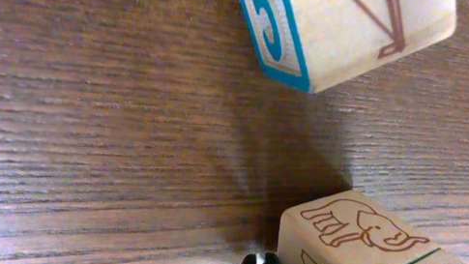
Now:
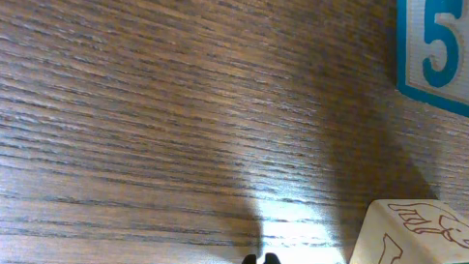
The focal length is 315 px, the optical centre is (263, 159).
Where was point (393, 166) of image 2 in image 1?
[285, 155]
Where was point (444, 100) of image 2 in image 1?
[285, 74]
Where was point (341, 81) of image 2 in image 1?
[192, 70]
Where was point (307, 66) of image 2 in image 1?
[146, 58]
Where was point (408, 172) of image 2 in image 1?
[306, 159]
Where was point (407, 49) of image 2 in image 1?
[252, 25]
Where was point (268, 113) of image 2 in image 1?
[115, 116]
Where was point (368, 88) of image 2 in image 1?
[228, 73]
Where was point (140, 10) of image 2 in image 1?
out of view
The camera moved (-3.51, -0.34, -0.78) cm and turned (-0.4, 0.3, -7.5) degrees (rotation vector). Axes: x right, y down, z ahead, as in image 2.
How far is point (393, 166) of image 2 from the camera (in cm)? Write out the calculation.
Match in image 1: (285, 155)
Lens distortion: small
Corrected for the turn = (285, 155) rotated by (0.4, -0.3, 7.5) degrees = (284, 156)
Disparity in x = 284 − 393 = -109 px
Pixels from centre = 284 − 263 = 21 px
Depth = (focal length × move right − pixels from centre × move ahead) / disparity = (315 × (-3.51) − 21 × (-0.78)) / (-109) = (-1105.65 − (-16.38)) / (-109) = -1089.27 / (-109) = 10.0 cm
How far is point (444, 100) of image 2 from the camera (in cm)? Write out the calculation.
Match in image 1: (285, 74)
Lens distortion: small
Corrected for the turn = (285, 74) rotated by (0.4, -0.3, 7.5) degrees = (294, 75)
Disparity in x = 294 − 444 = -150 px
Pixels from centre = 294 − 263 = 31 px
Depth = (focal length × move right − pixels from centre × move ahead) / disparity = (315 × (-3.51) − 31 × (-0.78)) / (-150) = (-1105.65 − (-24.18)) / (-150) = -1081.47 / (-150) = 7.2 cm
